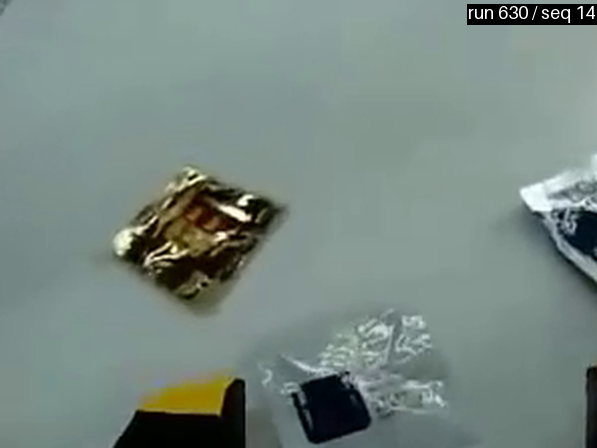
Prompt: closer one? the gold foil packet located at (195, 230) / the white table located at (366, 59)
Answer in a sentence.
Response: The closer one is the gold foil packet.

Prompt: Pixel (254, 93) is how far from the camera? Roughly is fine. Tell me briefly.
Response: Estimated at 0.26 meters.

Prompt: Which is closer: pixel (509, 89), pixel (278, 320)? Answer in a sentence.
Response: It's pixel (278, 320).

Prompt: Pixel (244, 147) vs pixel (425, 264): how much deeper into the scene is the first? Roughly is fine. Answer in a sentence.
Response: My estimate is 0.06 meters.

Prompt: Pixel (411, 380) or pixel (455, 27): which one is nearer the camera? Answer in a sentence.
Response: Pixel (411, 380) is the nearer one.

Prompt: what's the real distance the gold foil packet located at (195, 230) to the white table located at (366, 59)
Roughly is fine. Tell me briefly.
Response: About 0.17 meters.

